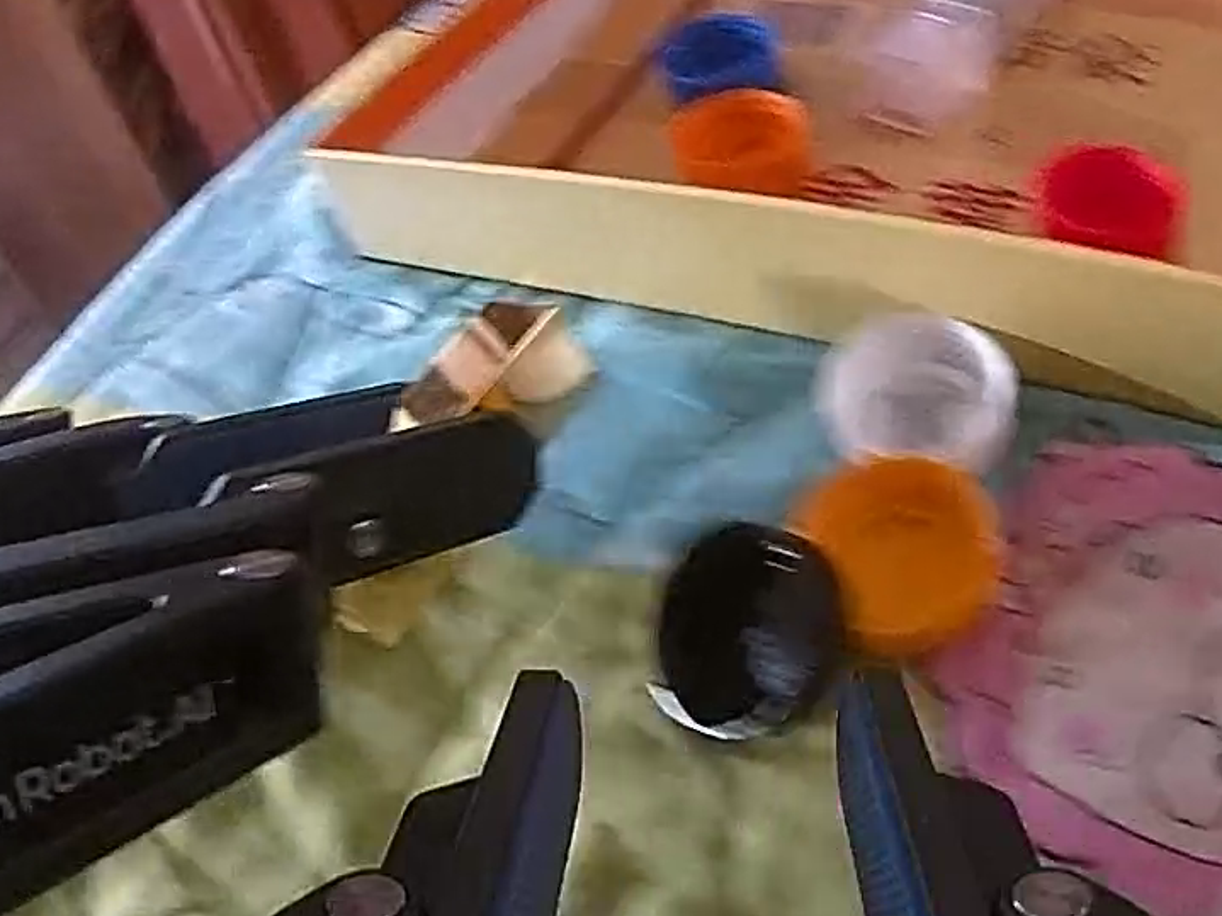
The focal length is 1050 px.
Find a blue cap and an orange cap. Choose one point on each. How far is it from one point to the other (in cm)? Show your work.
Blue cap: pixel (712, 51), depth ≈ 26.3 cm
Orange cap: pixel (911, 534), depth ≈ 15.6 cm
Offset in the image plane ≈ 11.9 cm
Depth offset = 26.3 − 15.6 = 10.7 cm
Distance = √(offset in the image plane² + depth offset²) = √(11.9² + 10.7²) = 16.0 cm
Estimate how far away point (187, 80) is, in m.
0.413
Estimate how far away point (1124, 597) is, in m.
0.149
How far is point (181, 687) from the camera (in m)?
0.081
